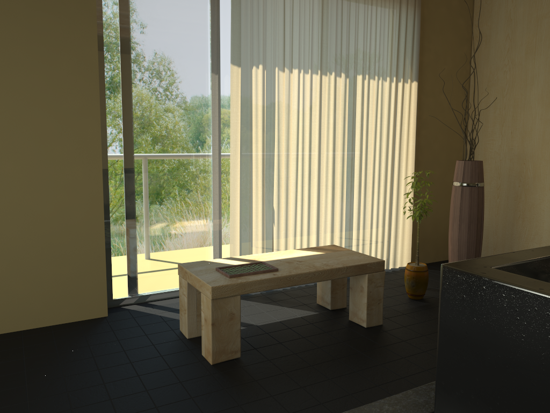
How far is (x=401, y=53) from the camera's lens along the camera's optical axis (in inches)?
155

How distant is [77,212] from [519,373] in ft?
8.18

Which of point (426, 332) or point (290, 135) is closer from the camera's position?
point (426, 332)

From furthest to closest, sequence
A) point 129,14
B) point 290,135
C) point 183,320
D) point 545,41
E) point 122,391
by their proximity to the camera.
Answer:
point 545,41, point 290,135, point 129,14, point 183,320, point 122,391

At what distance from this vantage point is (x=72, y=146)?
2820 mm

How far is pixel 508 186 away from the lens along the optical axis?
13.6ft

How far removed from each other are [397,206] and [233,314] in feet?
7.13

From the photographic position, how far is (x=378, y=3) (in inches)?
149

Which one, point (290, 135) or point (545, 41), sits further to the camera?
point (545, 41)

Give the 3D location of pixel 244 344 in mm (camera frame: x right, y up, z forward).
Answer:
(-166, -796, 2603)

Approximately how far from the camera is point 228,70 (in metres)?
3.46

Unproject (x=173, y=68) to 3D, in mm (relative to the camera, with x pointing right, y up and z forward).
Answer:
(-688, 890, 3236)

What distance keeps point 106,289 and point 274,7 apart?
7.21ft

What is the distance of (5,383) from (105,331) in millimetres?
652

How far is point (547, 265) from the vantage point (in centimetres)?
148

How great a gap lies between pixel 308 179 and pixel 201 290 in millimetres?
1483

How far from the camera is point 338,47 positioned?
3617mm

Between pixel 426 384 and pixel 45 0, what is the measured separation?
2.83 metres

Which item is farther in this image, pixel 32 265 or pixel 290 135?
pixel 290 135

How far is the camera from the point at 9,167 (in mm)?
2671

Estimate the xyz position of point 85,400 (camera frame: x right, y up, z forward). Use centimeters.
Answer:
(-81, -86, 203)

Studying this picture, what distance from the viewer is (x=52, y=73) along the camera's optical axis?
8.96ft

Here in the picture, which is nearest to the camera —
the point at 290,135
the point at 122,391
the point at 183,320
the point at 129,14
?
the point at 122,391
